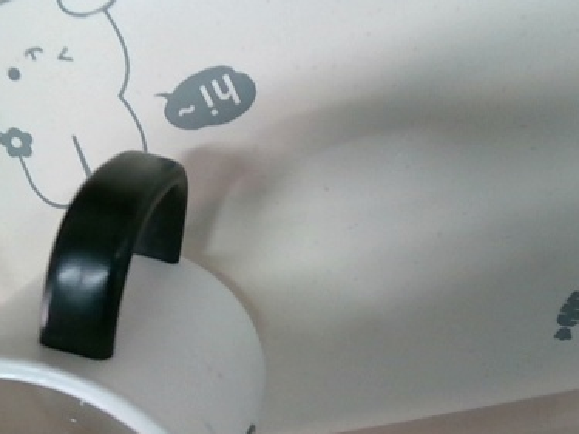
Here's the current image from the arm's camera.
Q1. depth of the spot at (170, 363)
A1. 13.3 centimeters.

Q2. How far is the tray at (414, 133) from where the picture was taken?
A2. 17.6 centimeters.

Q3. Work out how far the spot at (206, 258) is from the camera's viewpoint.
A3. 19.1 centimeters.

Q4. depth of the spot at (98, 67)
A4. 17.7 centimeters.

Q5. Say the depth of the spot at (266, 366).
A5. 20.1 centimeters.

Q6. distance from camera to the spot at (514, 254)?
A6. 18.5 centimeters.

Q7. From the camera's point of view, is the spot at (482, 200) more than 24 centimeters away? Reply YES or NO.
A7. NO.

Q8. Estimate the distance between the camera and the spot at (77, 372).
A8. 11.4 centimeters.

